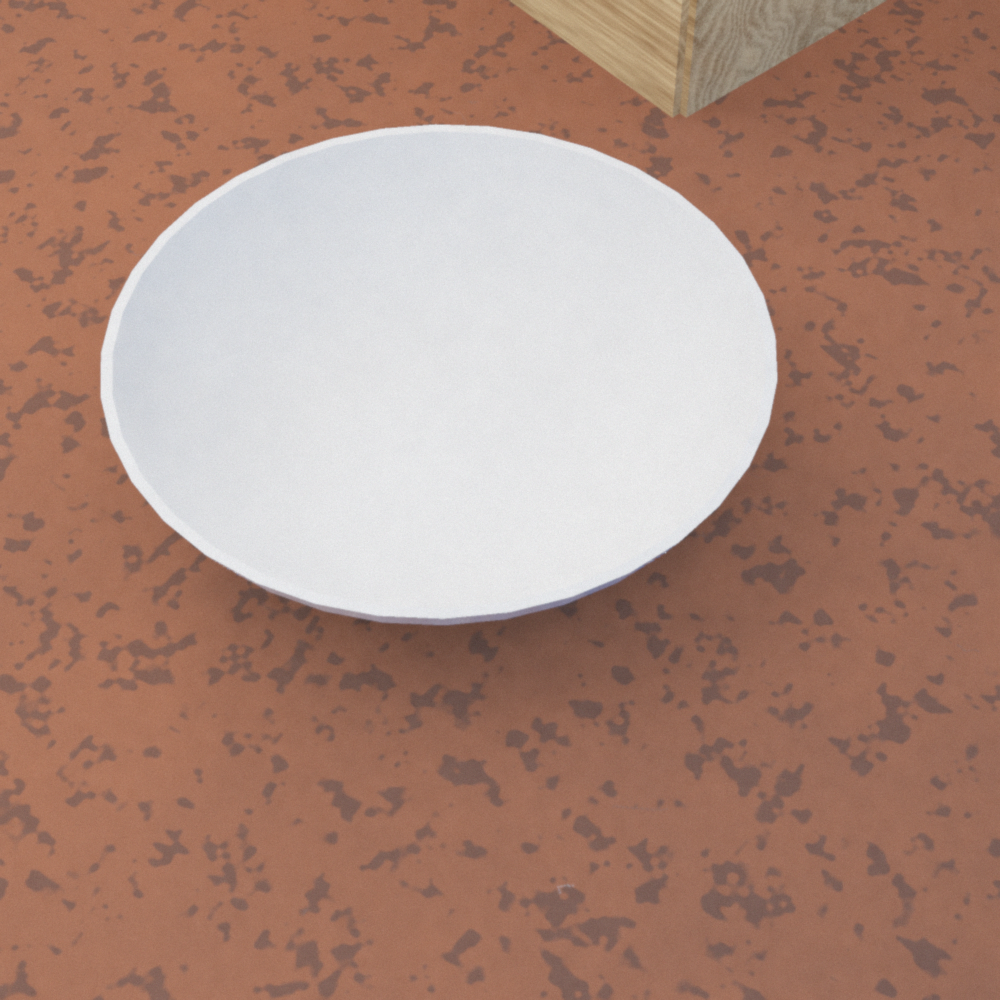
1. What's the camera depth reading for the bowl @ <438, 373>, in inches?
About 22.6 inches
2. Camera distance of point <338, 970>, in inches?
About 18.0 inches
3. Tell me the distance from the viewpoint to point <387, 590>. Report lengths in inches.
About 20.2 inches
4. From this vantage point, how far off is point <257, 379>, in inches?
About 22.3 inches
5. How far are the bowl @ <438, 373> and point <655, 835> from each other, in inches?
About 6.3 inches
